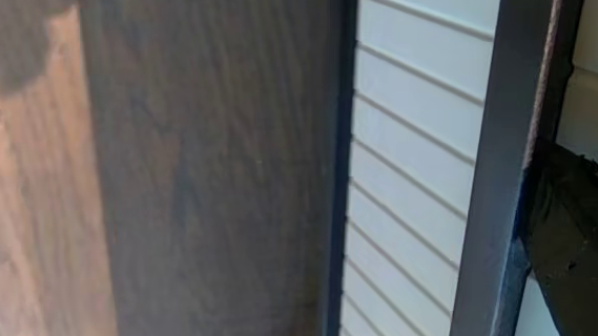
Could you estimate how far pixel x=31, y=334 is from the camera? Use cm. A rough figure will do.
about 41 cm
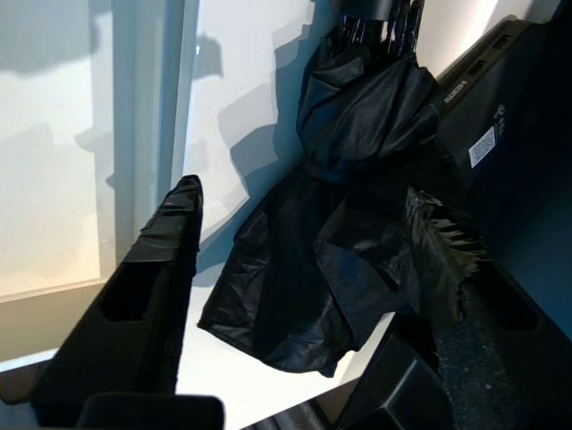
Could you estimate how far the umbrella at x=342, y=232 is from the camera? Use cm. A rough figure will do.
about 21 cm
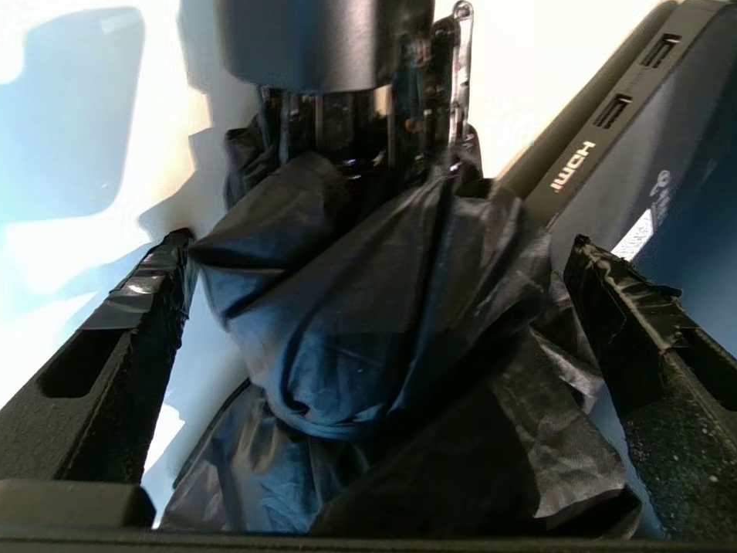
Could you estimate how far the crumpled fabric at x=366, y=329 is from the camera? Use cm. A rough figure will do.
about 10 cm
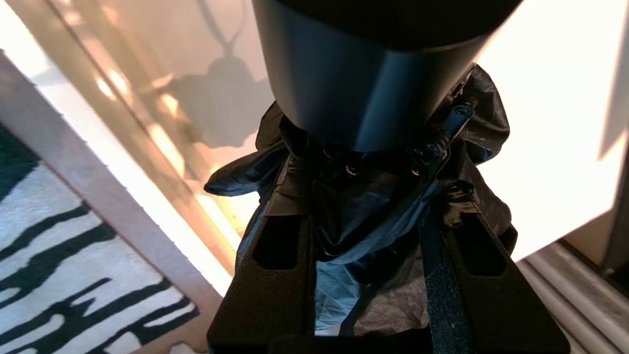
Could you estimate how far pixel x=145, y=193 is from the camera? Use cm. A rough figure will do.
about 28 cm
